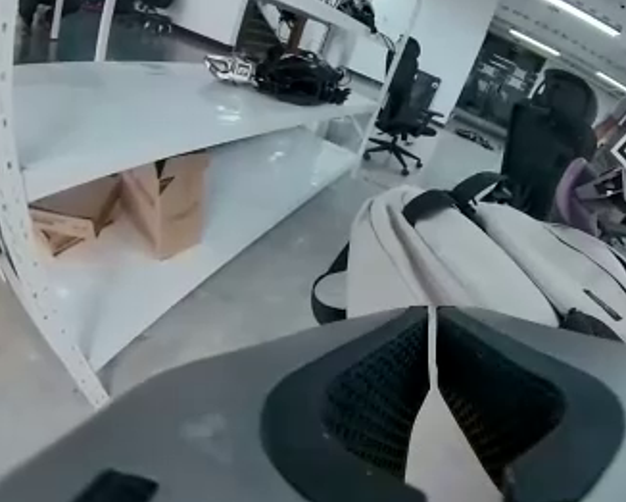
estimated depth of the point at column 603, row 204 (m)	0.3
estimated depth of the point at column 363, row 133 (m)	2.0
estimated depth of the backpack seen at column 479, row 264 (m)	0.2
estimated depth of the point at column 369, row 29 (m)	1.0
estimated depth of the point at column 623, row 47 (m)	1.9
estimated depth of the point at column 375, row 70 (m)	4.5
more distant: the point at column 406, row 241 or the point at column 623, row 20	point at column 623, row 20
